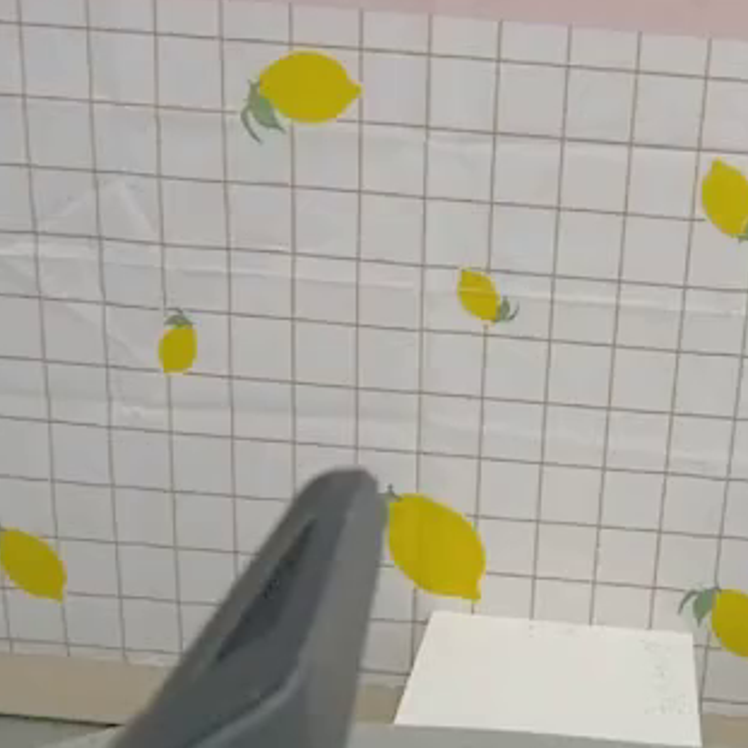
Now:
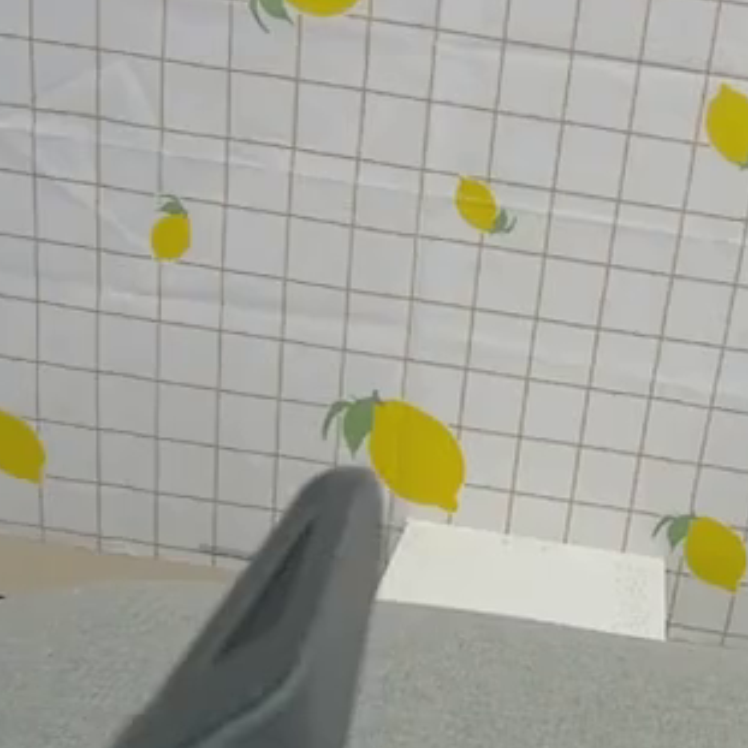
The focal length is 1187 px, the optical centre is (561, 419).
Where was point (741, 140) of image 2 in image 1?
[738, 213]
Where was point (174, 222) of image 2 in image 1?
[180, 334]
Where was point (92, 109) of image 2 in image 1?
[93, 229]
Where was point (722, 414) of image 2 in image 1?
[740, 485]
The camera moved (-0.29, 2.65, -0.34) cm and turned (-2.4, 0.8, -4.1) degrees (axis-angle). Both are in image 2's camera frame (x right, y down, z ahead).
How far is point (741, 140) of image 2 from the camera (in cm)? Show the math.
Same point in image 1: (738, 213)
Lens distortion: small
Corrected for the turn = (738, 213) rotated by (2.4, -0.8, 4.1) degrees = (739, 175)
Disparity in y = 175 − 140 = 35 px
Pixels from centre = 175 − 419 = -244 px
Depth = (focal length × move down − pixels from centre × move ahead) / disparity = (1187 × 2.65 − (-244) × (-0.34)) / 35 = (3145.55 − 82.96) / 35 = 3062.59 / 35 = 87.5 cm
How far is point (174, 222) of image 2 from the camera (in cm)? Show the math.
Same point in image 1: (180, 334)
Lens distortion: small
Corrected for the turn = (180, 334) rotated by (2.4, -0.8, 4.1) degrees = (169, 255)
Disparity in y = 255 − 222 = 33 px
Pixels from centre = 255 − 419 = -164 px
Depth = (focal length × move down − pixels from centre × move ahead) / disparity = (1187 × 2.65 − (-164) × (-0.34)) / 33 = (3145.55 − 55.76) / 33 = 3089.79 / 33 = 93.6 cm
